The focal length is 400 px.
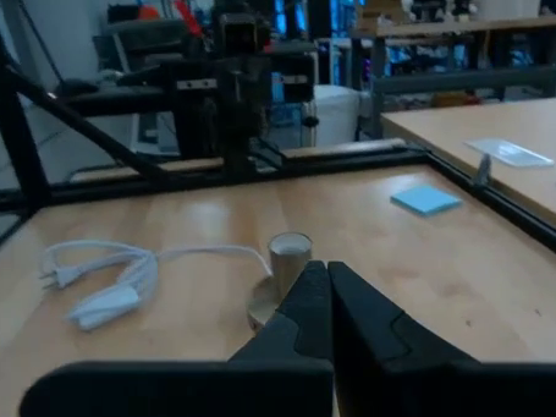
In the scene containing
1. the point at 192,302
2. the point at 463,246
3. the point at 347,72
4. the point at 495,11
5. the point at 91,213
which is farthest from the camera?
the point at 347,72

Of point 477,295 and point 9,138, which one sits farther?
point 9,138

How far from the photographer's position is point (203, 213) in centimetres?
63.4

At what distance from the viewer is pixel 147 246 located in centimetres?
55.0

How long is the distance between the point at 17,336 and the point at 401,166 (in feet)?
2.08

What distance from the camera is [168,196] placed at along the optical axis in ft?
2.33

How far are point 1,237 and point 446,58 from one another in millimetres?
2918

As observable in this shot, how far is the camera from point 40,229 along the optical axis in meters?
0.63

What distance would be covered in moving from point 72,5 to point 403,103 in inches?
154.66

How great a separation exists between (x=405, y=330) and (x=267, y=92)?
50.3 cm

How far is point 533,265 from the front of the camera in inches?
17.12

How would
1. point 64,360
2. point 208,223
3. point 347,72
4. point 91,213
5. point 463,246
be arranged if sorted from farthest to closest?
point 347,72
point 91,213
point 208,223
point 463,246
point 64,360

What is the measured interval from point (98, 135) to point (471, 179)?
2.039ft

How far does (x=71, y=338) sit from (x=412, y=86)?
2384mm

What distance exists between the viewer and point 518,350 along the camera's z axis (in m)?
0.33

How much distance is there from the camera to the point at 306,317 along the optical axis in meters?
0.07

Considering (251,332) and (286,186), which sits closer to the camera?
(251,332)

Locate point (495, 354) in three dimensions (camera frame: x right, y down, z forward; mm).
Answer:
(184, 123, 329)

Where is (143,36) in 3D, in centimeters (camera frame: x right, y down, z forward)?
(-57.2, -73.4, 169.5)

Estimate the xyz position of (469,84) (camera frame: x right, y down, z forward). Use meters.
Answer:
(1.159, -0.745, 2.362)

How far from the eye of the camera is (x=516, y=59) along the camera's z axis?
93.15 inches

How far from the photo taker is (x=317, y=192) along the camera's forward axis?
2.193ft

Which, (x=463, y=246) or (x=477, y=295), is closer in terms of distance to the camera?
(x=477, y=295)
